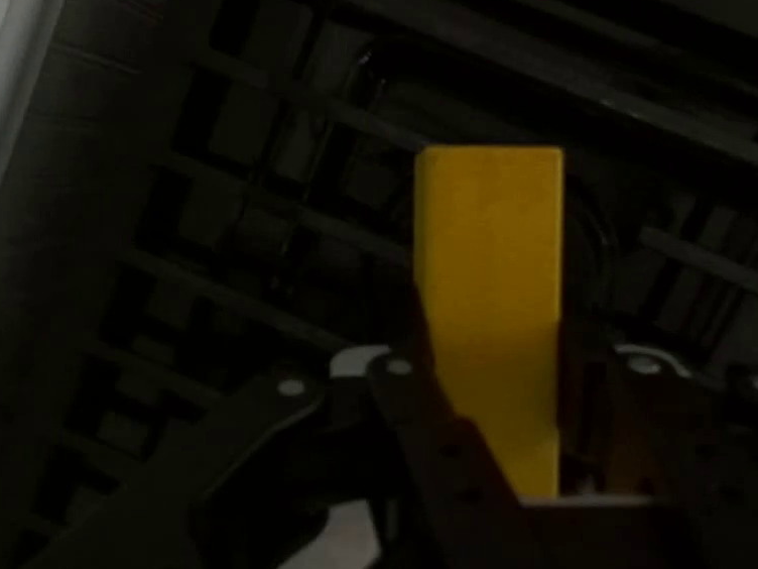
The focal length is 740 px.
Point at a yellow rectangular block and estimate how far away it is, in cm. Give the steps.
Pixel: (490, 189)
Edges: (428, 320), (559, 322)
Span in the image = √((559 − 428)² + (322 − 320)²) = 131 px
Real span ≈ 2.7 cm
Depth = focal length × real span ÷ span in the image = 740 × 2.7 ÷ 131 = 15.3 cm
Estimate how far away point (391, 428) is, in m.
0.104
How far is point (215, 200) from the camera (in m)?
0.372
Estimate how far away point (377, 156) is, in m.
0.383
